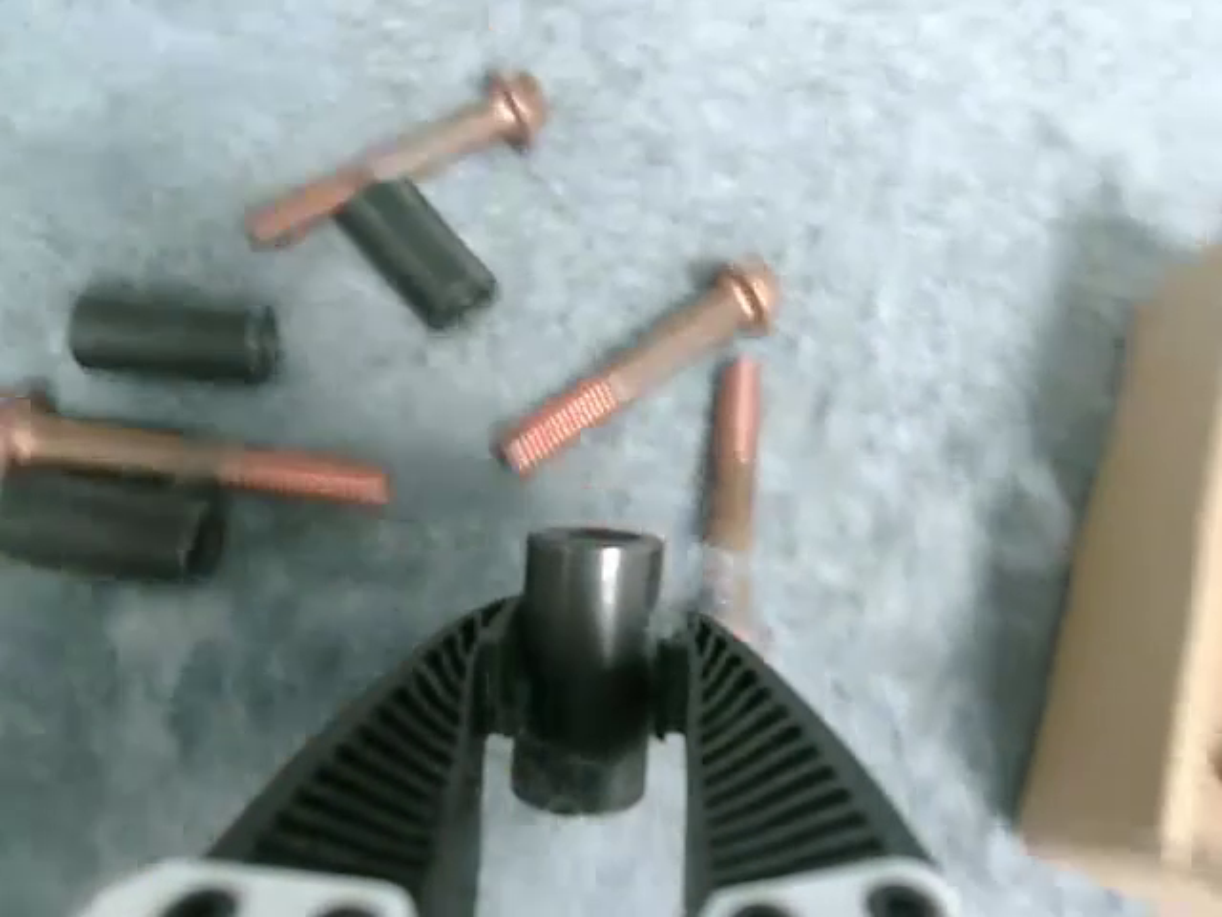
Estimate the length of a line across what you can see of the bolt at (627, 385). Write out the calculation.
Physical size ≈ 7.2 cm
Endpoints: (513, 471), (773, 276)
Size in the image = √((773 - 513)² + (471 - 276)²) = 325 px
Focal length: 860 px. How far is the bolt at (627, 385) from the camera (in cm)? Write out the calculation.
Distance from the camera = focal length · physical size / size in the image = 860 · 7.2 / 325 = 19.1 cm
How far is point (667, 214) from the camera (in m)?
0.212
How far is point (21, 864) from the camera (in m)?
0.138
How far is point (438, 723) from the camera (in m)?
0.095
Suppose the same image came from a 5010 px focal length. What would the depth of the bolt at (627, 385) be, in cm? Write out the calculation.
Distance from the camera = focal length · physical size / size in the image = 5010 · 7.2 / 325 = 111.0 cm
